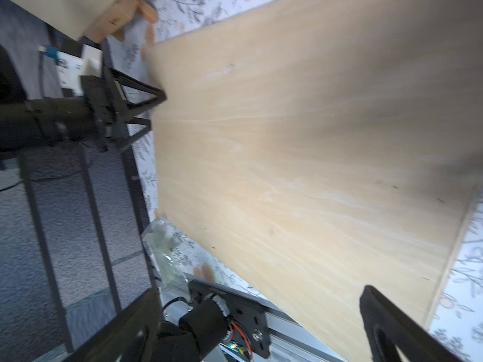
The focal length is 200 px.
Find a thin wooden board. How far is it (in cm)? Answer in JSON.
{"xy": [328, 121], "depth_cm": 17.7}
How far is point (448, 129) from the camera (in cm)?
12.8
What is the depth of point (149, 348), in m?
0.088
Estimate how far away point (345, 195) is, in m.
0.179
